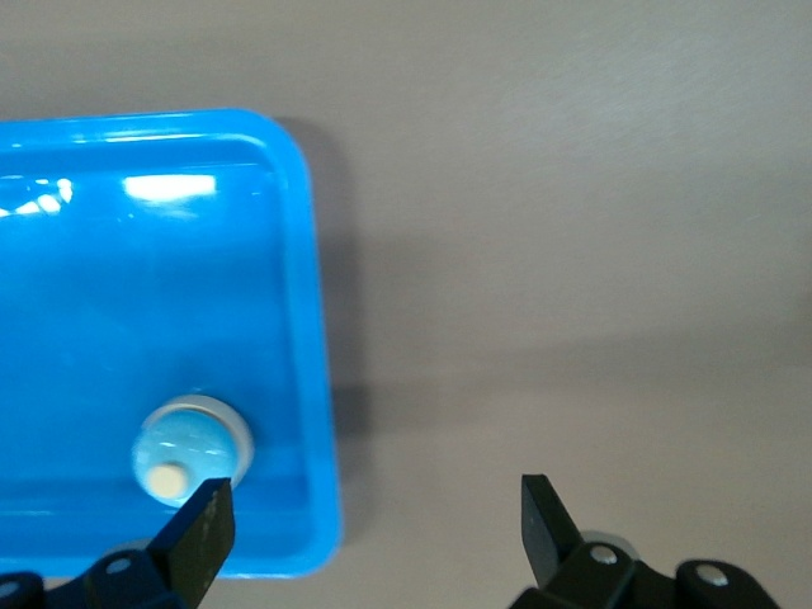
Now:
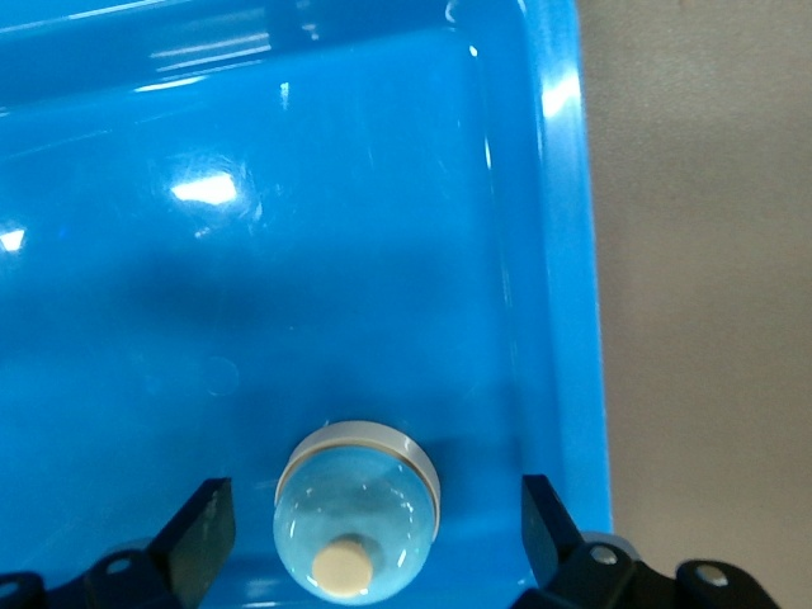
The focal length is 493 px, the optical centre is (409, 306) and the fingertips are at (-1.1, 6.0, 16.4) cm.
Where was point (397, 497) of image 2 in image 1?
[209, 441]
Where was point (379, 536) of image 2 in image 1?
[192, 463]
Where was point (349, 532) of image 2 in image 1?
[173, 460]
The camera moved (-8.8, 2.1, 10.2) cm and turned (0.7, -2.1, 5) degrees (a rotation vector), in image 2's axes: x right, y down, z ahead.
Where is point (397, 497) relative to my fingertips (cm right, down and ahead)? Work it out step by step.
Match in image 1: (209, 441)
Lens distortion: small
With the camera's turn undone = (209, 441) rotated by (-0.7, 2.1, -5) degrees = (242, 462)
Parallax in x = 242 − 397 = -155 px
Pixels from centre = 242 − 409 = -167 px
Depth = (focal length × move right − pixels from centre × move ahead) / parallax = (493 × (-8.8) − (-167) × 10.2) / (-155) = (-4338.4 − (-1703.4)) / (-155) = -2635 / (-155) = 17.0 cm
Right of the camera = (x − centre x) × depth / focal length = (397 − 409) × 17.0 / 493 = -0.4 cm
Down from the camera = (y − centre y) × depth / focal length = (497 − 306) × 17.0 / 493 = 6.6 cm
From the fingertips = (right, down, depth) − fingertips = (-0.4, 6.6, 17.0) − (-1.1, 6.0, 16.4) = (0.7, 0.6, 0.6) cm
Is that point where the fingertips would close? maybe
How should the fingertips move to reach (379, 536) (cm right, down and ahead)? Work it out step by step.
Match in image 1: (192, 463)
Lens distortion: small
With the camera's turn undone = (192, 463) rotated by (-0.7, 2.1, -5) degrees = (227, 485)
Parallax in x = 227 − 379 = -152 px
Pixels from centre = 227 − 409 = -182 px
Depth = (focal length × move right − pixels from centre × move ahead) / parallax = (493 × (-8.8) − (-182) × 10.2) / (-152) = (-4338.4 − (-1856.4)) / (-152) = -2482 / (-152) = 16.3 cm
Right of the camera = (x − centre x) × depth / focal length = (379 − 409) × 16.3 / 493 = -1.0 cm
Down from the camera = (y − centre y) × depth / focal length = (536 − 306) × 16.3 / 493 = 7.6 cm
From the fingertips = (right, down, depth) − fingertips = (-1.0, 7.6, 16.3) − (-1.1, 6.0, 16.4) = (0.1, 1.6, -0.1) cm
Is that point where the fingertips would close? maybe
